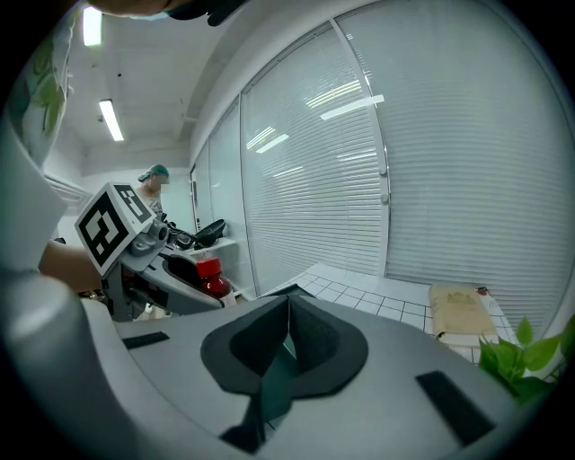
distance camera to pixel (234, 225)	143 cm
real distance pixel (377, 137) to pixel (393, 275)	55 cm
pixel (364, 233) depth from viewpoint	53 cm
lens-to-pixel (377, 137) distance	41 cm
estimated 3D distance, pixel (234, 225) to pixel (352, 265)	125 cm
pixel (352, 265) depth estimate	58 cm
